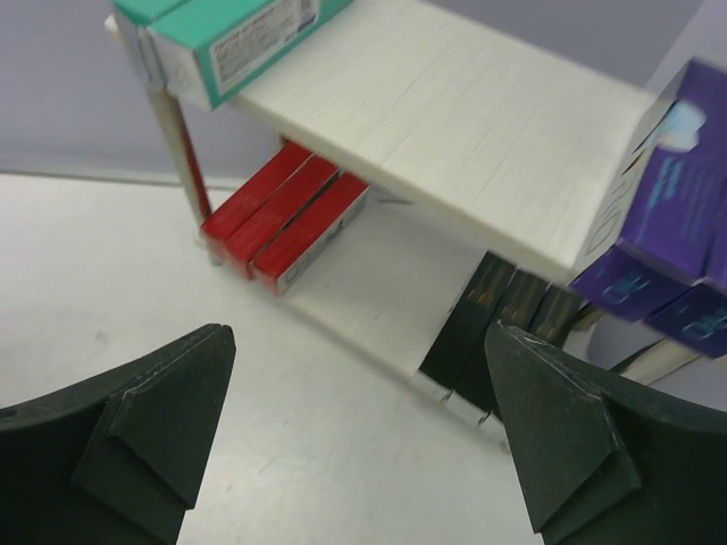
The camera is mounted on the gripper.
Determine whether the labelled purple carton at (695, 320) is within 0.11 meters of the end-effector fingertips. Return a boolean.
false

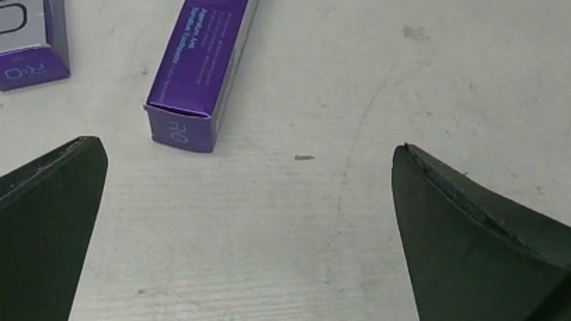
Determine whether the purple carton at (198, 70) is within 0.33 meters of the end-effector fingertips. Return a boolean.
true

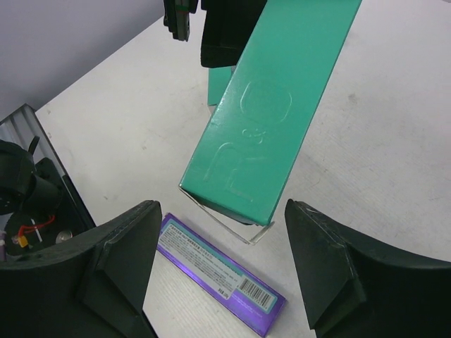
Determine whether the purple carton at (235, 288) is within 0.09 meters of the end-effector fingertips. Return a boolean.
false

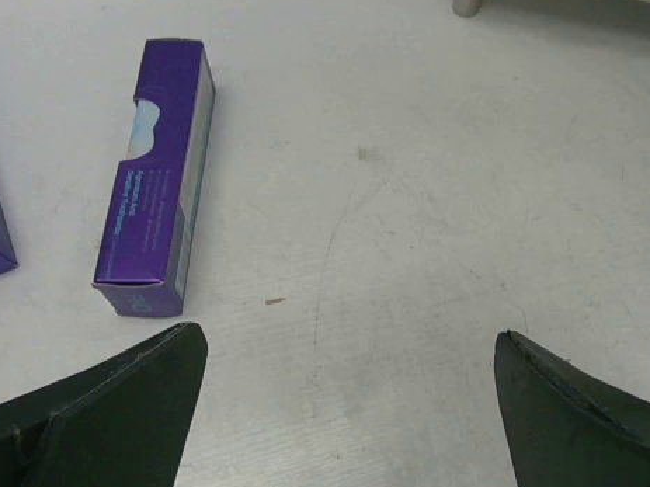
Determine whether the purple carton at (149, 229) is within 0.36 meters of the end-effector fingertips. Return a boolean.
true

